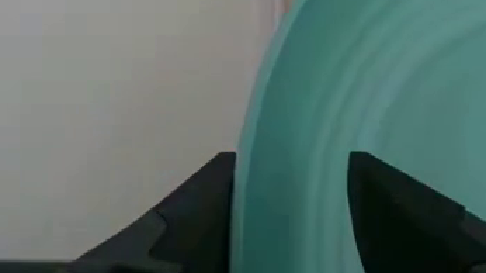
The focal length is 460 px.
**What is the distance that the fingertips are from the grey plate at x=7, y=44 (millimetres)? Number only.**
91

